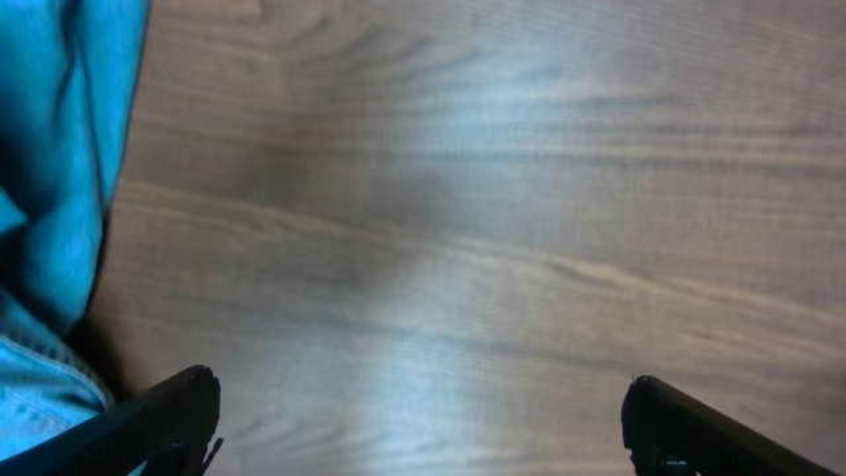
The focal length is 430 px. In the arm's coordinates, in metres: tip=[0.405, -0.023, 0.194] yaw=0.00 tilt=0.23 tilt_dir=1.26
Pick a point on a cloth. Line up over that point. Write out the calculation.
Cloth: pixel (69, 39)
Where the gripper would land: (402, 219)
Gap right in the image ≈ -0.180 m
Gap up in the image ≈ 0.105 m
Image right, in the arm's axes = (cos(yaw), sin(yaw)) = (cos(0.00), sin(0.00)) = (1.000, 0.000)
Image up, in the arm's axes = (-sin(yaw), cos(yaw)) = (0.000, 1.000)
Move = gap right × image right + gap up × image up = -0.180 × (1.000, 0.000) + 0.105 × (0.000, 1.000) = (-0.180, 0.105) m
Target = tip + move = (0.405, -0.023) + (-0.180, 0.105) = (0.225, 0.082) m
Distance to move = √((-0.180)² + 0.105²) = 0.208 m
Already lined up (within 0.02 m)? 0.208 ≥ 0.02, so no
